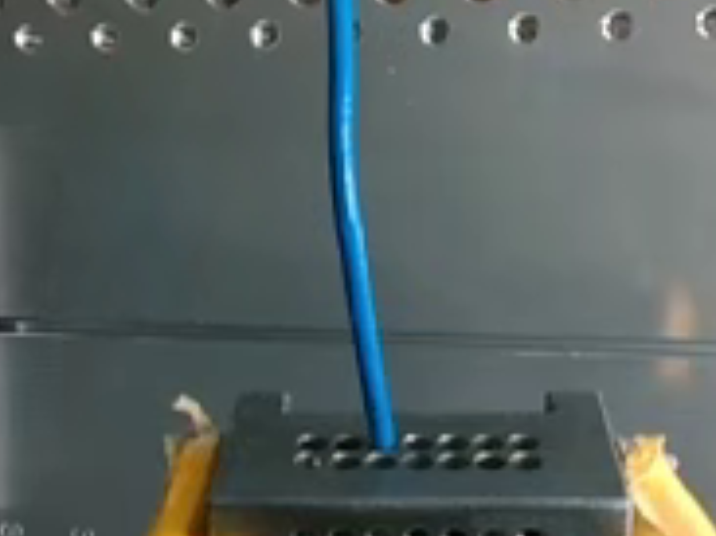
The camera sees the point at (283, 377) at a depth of 0.281 meters.
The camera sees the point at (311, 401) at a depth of 0.279 meters.
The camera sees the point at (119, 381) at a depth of 0.291 meters.
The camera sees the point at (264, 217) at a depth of 0.279 meters.
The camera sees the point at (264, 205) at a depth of 0.278 meters.
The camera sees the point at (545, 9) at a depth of 0.259 meters.
